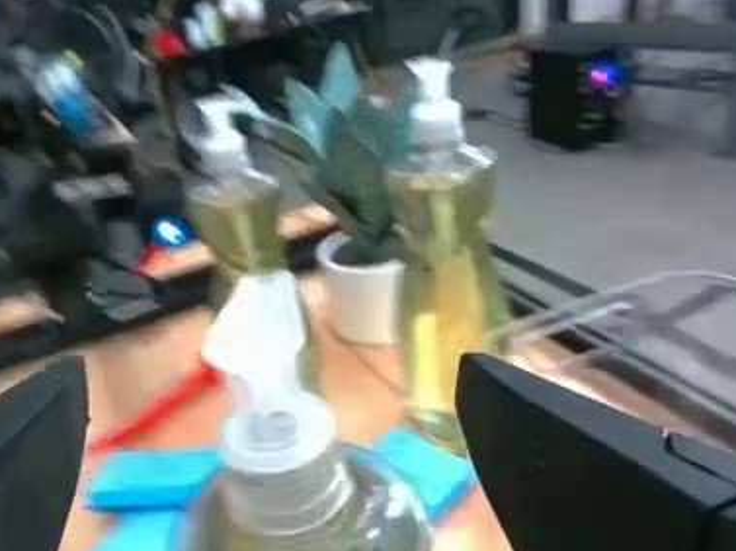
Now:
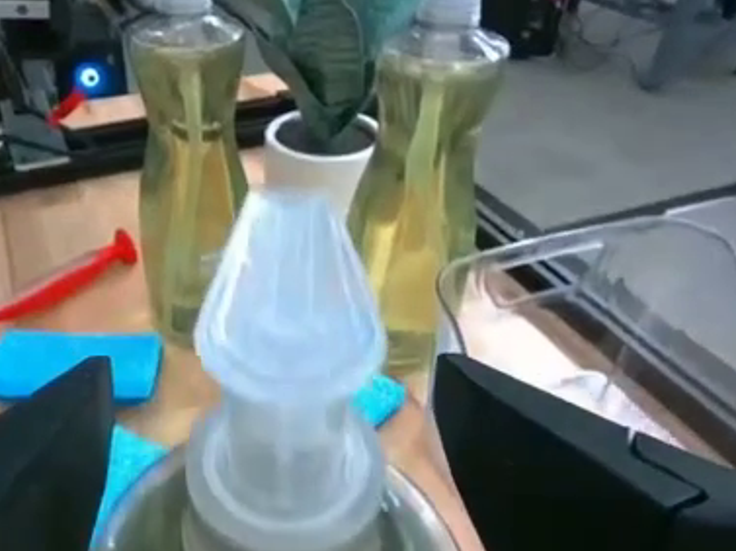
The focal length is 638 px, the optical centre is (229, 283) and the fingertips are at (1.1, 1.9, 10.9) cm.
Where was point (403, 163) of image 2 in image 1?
[426, 259]
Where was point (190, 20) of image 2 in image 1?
[232, 175]
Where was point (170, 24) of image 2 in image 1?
[217, 181]
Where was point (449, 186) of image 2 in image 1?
[476, 273]
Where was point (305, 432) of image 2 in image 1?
[276, 396]
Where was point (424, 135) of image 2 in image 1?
[440, 234]
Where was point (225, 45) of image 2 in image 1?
[263, 191]
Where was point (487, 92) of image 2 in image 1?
[486, 191]
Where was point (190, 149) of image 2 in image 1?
[248, 278]
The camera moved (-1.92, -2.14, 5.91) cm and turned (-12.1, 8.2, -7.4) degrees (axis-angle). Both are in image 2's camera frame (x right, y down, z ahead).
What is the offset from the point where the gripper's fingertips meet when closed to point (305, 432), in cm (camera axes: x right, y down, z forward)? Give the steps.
Match in image 1: (276, 396)
Lens distortion: small
Without the rotation = (276, 396) rotated by (12.1, -8.2, 7.4) degrees = (178, 259)
Parallax in y = 259 − 432 = -173 px
Pixels from centre = 259 − 283 = -24 px
Depth = (focal length × move down − pixels from centre × move ahead) ÷ parallax = (638 × (-2.14) − (-24) × 5.91) ÷ (-173) = (-1365.32 − (-141.84)) ÷ (-173) = -1223.48 ÷ (-173) = 7.1 cm
Right of the camera = (x − centre x) × depth ÷ focal length = (305 − 229) × 7.1 ÷ 638 = 0.8 cm
Down from the camera = (y − centre y) × depth ÷ focal length = (432 − 283) × 7.1 ÷ 638 = 1.7 cm
Offset = (right, down, depth) − fingertips = (0.8, 1.7, 7.1) − (1.1, 1.9, 10.9) = (-0.3, -0.2, -3.8) cm
Between the fingers? maybe
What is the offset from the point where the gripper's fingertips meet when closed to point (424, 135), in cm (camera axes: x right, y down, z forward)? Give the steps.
Match in image 1: (440, 234)
Lens distortion: small
Without the rotation = (440, 234) rotated by (12.1, -8.2, 7.4) degrees = (361, 121)
Parallax in x = 361 − 424 = -63 px
Pixels from centre = 361 − 229 = 132 px
Depth = (focal length × move right − pixels from centre × move ahead) ÷ parallax = (638 × (-1.92) − 132 × 5.91) ÷ (-63) = (-1224.96 − 780.12) ÷ (-63) = -2005.08 ÷ (-63) = 31.8 cm
Right of the camera = (x − centre x) × depth ÷ focal length = (424 − 229) × 31.8 ÷ 638 = 9.7 cm
Down from the camera = (y − centre y) × depth ÷ focal length = (135 − 283) × 31.8 ÷ 638 = -7.4 cm
Offset = (right, down, depth) − fingertips = (9.7, -7.4, 31.8) − (1.1, 1.9, 10.9) = (8.6, -9.3, 20.9) cm
Between the fingers? no
